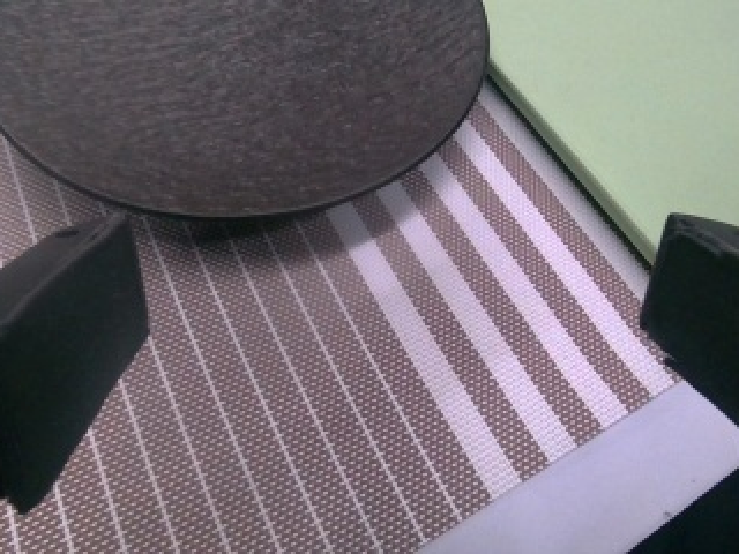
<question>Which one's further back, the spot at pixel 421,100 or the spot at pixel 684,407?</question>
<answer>The spot at pixel 421,100.</answer>
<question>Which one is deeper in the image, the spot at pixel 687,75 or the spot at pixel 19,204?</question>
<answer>The spot at pixel 687,75.</answer>
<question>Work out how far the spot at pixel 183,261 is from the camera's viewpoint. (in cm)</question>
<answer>18.0 cm.</answer>
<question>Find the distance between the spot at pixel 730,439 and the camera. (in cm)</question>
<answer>17.0 cm.</answer>
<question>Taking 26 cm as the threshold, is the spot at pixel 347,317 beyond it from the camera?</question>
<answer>No.</answer>
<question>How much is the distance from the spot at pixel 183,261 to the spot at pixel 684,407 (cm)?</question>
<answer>18.3 cm.</answer>
